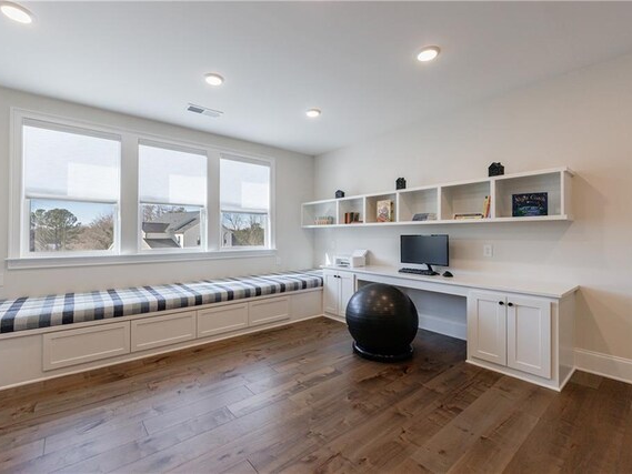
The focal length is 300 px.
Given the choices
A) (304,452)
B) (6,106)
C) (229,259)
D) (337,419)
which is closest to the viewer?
(304,452)

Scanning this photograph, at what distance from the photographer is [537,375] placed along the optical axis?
8.37 ft

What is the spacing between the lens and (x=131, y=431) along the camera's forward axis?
1.87m

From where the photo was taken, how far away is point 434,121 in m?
3.86

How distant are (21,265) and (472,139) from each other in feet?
16.6

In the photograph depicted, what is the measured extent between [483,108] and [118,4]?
3.51 metres

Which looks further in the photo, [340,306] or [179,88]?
[340,306]

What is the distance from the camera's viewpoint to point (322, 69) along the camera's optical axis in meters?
2.72

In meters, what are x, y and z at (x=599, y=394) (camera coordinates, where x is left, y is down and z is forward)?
(-2.18, 1.22, 2.40)

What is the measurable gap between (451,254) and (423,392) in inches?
71.7

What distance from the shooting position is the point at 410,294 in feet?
13.6

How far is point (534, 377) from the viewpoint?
257 centimetres

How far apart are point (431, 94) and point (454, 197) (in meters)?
1.18

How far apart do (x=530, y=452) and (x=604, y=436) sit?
22.1 inches

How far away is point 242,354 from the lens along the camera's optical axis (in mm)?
3077

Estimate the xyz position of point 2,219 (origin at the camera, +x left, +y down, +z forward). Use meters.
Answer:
(3.14, -0.18, 2.89)

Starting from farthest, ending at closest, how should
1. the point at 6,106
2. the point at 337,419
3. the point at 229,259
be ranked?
the point at 229,259 > the point at 6,106 > the point at 337,419

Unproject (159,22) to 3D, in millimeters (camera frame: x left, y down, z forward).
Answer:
(1107, -1510, 2074)

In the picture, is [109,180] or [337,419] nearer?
[337,419]

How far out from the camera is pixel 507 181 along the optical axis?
316 cm

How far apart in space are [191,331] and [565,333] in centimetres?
355

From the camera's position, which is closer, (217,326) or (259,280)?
(217,326)

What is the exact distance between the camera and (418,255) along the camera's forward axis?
375 cm
